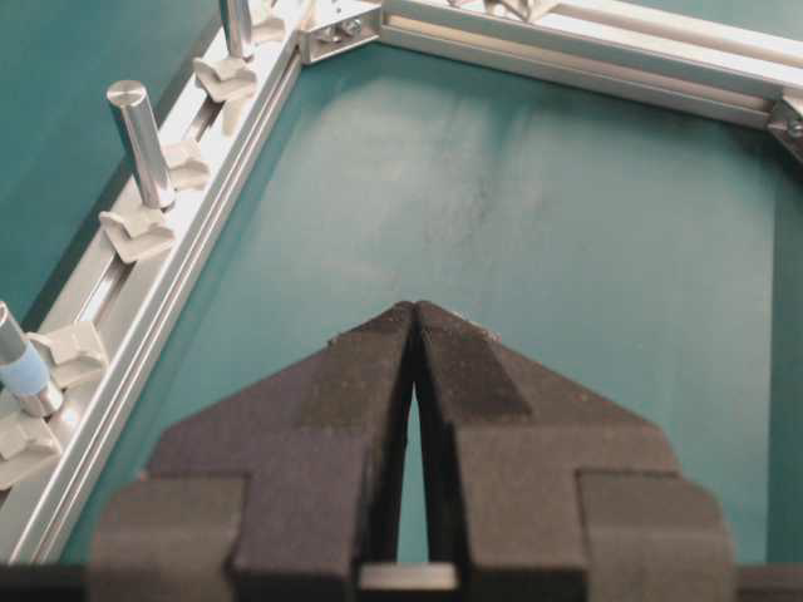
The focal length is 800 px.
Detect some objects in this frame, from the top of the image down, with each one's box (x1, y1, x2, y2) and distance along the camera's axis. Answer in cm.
1. silver metal rod: [220, 0, 253, 59]; 30.3 cm
2. metal corner bracket: [0, 0, 803, 563]; 34.4 cm
3. aluminum extrusion rail: [380, 0, 803, 161]; 33.9 cm
4. silver metal rod: [107, 80, 176, 209]; 23.9 cm

